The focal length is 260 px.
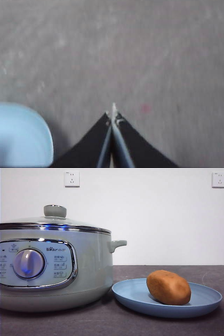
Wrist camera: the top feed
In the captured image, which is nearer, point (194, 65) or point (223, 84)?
point (223, 84)

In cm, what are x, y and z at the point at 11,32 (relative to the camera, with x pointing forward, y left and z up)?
(55.0, 21.6, 11.1)

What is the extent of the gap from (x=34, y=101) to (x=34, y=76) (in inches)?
2.38

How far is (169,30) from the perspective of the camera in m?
0.441

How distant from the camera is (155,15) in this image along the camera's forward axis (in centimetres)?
50.1

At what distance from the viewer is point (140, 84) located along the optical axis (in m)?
0.338

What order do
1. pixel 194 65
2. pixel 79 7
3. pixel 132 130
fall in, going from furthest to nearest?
pixel 79 7 → pixel 194 65 → pixel 132 130

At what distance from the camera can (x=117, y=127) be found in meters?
0.110

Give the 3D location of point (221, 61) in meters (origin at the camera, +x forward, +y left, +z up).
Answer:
(0.348, -0.147, 0.031)

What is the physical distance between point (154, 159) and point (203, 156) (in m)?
0.176

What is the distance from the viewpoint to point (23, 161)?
268 millimetres

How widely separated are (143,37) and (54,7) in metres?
0.305

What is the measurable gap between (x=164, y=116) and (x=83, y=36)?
253 mm

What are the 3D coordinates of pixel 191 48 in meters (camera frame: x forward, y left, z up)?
(0.385, -0.119, 0.053)

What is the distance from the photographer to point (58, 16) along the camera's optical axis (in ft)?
1.920

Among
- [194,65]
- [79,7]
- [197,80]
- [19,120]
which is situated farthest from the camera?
[79,7]

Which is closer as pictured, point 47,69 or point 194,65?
point 194,65

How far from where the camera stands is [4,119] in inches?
12.24

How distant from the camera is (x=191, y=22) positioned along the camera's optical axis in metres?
0.451

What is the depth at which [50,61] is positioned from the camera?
1.395ft
